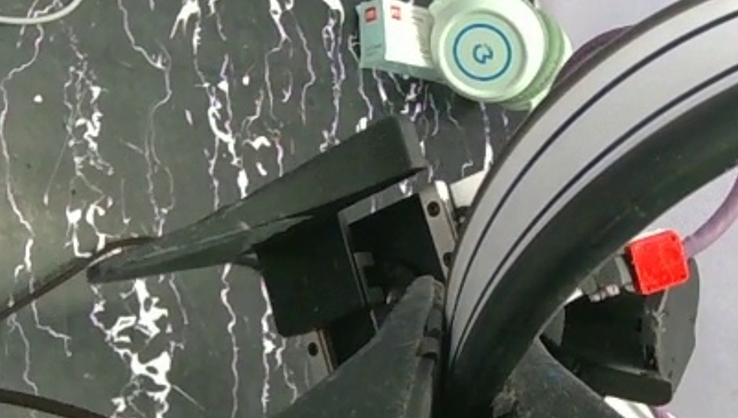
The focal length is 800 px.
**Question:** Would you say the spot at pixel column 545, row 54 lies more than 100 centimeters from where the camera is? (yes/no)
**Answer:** No.

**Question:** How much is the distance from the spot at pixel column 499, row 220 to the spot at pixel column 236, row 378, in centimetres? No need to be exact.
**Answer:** ~51 centimeters

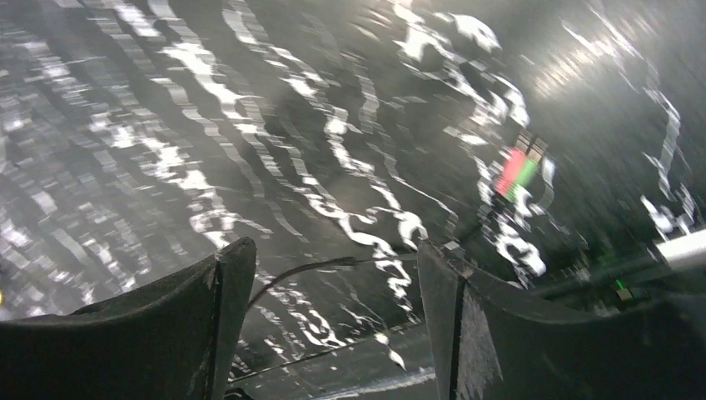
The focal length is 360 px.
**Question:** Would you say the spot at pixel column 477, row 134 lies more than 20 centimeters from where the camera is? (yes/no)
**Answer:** Yes.

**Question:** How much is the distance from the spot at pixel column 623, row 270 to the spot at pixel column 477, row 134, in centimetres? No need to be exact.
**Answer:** ~15 centimeters

